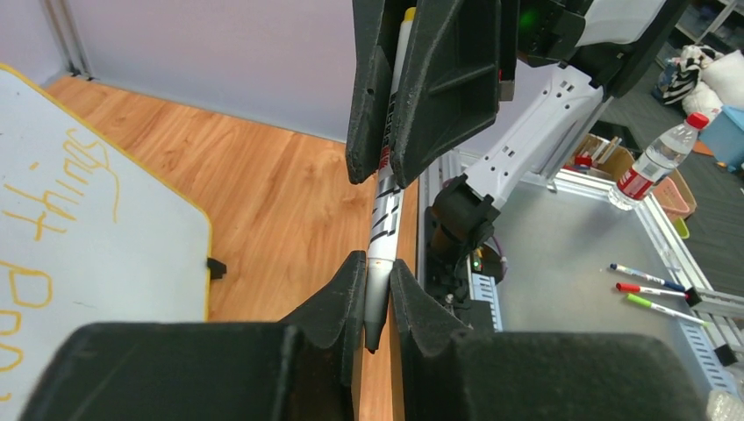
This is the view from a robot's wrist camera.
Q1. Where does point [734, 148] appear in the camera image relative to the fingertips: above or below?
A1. above

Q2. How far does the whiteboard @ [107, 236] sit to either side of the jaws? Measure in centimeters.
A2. left 26.1

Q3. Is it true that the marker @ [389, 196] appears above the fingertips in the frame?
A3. yes

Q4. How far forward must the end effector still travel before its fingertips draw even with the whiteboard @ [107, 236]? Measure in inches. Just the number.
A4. 5.0

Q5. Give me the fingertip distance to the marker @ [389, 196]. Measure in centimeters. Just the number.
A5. 3.5

